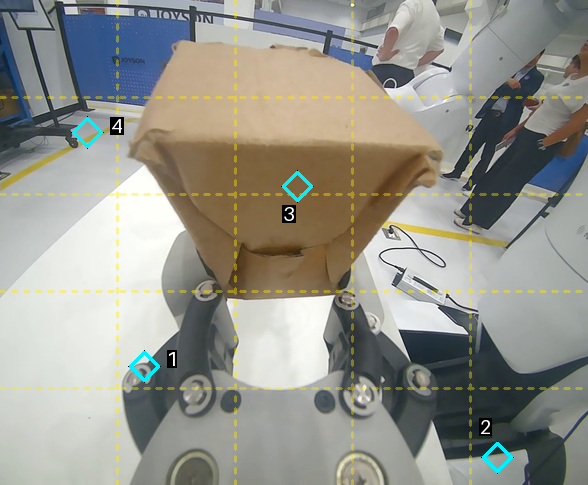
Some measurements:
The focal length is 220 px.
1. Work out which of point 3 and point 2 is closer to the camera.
point 3
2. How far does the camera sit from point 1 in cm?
7.1
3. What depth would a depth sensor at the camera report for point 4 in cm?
215.3
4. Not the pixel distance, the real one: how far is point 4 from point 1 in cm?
311.8
